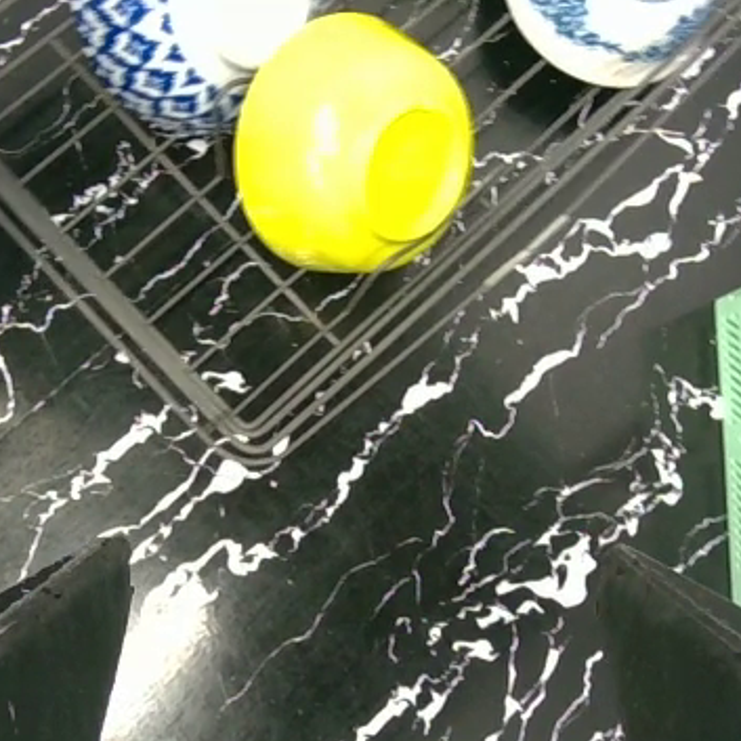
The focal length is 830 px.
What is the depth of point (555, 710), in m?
0.435
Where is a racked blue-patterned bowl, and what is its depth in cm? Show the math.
Position in the image: (605, 13)
Endpoints: (513, 16), (708, 16)
Apparent size = 708 - 513 = 195 px
True size: about 9.8 cm
Depth = focal length * true size / apparent size = 830 * 9.8 / 195 = 41.7 cm
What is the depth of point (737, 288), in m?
0.472
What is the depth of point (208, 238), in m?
0.425
